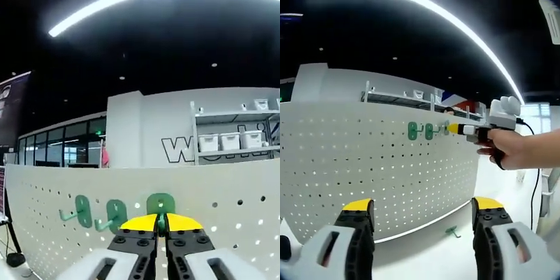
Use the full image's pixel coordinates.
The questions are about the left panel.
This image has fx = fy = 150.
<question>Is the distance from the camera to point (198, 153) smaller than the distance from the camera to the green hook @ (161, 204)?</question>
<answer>No</answer>
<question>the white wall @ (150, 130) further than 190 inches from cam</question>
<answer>No</answer>
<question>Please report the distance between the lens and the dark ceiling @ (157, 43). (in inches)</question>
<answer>Maybe 69 inches.</answer>
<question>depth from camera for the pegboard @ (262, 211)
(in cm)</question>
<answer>It's about 9 centimeters away.</answer>
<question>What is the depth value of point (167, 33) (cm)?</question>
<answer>It's about 156 centimeters away.</answer>
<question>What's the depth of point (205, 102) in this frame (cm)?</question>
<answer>Close to 252 centimeters.</answer>
